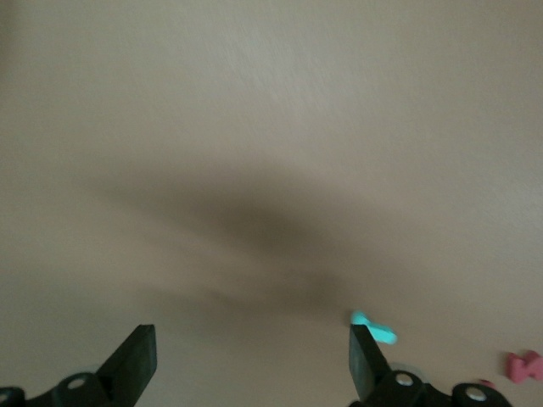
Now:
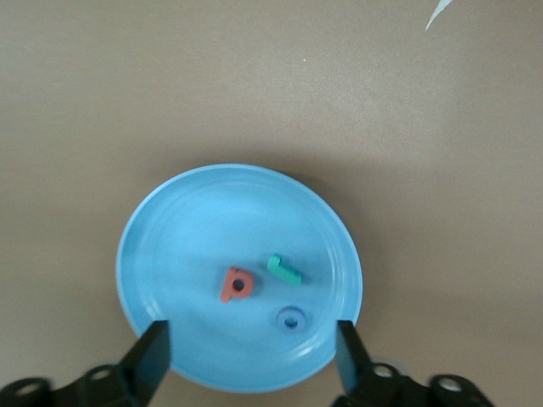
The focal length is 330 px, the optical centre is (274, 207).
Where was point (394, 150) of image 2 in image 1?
out of view
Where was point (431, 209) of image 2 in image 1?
out of view
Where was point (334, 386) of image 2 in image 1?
out of view
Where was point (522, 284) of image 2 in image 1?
[195, 80]
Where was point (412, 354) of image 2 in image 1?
[50, 154]
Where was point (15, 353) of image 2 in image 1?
out of view
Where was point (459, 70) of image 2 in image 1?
out of view
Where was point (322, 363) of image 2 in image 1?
out of view
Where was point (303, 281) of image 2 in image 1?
out of view
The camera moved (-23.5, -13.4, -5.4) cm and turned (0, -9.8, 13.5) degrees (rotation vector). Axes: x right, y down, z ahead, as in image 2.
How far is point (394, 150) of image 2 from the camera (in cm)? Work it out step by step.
Match in image 1: out of view, so can't triangulate
Depth ~ 25.3 cm
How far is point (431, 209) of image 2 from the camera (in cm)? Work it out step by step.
Match in image 1: out of view, so can't triangulate
Depth ~ 26.0 cm
